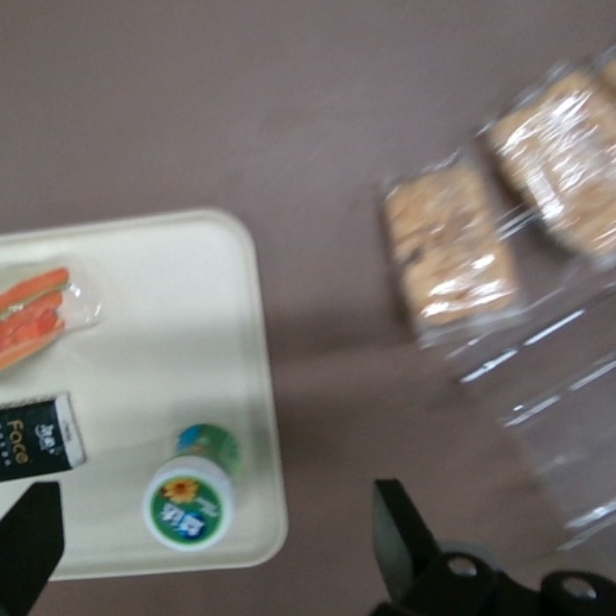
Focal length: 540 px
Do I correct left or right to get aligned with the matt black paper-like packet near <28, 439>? Left for the matt black paper-like packet near <28, 439>.
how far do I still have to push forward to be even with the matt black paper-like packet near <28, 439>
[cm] Roughly 21.8 centimetres.
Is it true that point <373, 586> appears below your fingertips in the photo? Yes.
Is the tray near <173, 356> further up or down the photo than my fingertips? The tray near <173, 356> is further up in the photo.
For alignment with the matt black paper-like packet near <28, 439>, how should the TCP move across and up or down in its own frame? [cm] It's 15.3 centimetres left and 7.3 centimetres down.
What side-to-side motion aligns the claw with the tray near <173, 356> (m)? Looks like 0.052 metres left.
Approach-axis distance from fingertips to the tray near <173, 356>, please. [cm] 24.2 centimetres.
